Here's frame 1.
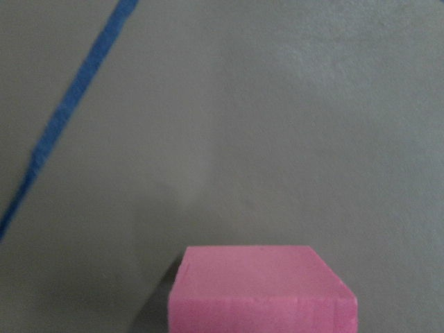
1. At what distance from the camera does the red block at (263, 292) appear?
Approx. 11.5 cm.
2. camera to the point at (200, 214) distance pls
Approx. 19.4 cm.
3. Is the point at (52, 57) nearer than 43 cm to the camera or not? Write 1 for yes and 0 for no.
1
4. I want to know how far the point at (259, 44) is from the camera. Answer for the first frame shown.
Approx. 19.6 cm.
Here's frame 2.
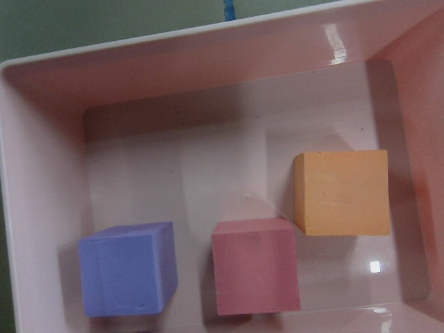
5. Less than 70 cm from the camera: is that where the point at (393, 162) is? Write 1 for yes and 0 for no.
1
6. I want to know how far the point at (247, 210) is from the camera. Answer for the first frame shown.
Approx. 19.3 cm.
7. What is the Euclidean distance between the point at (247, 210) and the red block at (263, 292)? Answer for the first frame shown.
Approx. 8.0 cm.
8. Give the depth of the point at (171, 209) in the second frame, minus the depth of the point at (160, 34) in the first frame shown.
11.0 cm.
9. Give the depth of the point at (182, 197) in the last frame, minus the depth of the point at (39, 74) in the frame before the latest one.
10.4 cm.
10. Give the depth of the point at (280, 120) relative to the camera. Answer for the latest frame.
Approx. 30.4 cm.
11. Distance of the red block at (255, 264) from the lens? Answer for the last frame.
Approx. 24.1 cm.
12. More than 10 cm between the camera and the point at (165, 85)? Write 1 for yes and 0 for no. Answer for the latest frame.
1
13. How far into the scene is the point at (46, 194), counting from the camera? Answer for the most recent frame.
Approx. 25.8 cm.
